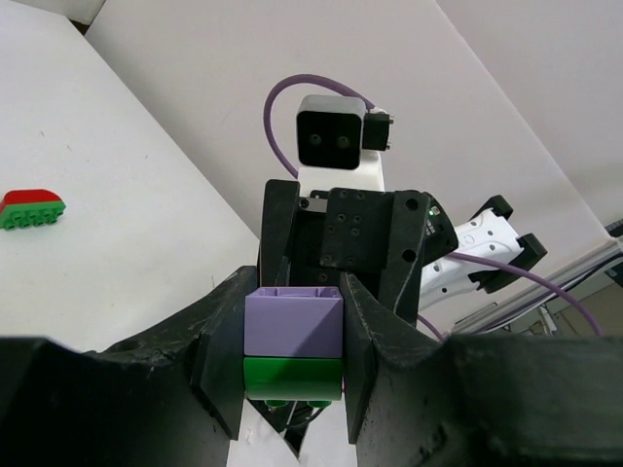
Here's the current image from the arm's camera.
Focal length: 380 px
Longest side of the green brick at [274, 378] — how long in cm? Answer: That's around 3.0 cm.
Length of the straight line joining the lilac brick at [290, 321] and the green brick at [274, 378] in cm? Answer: Looks like 1.9 cm.
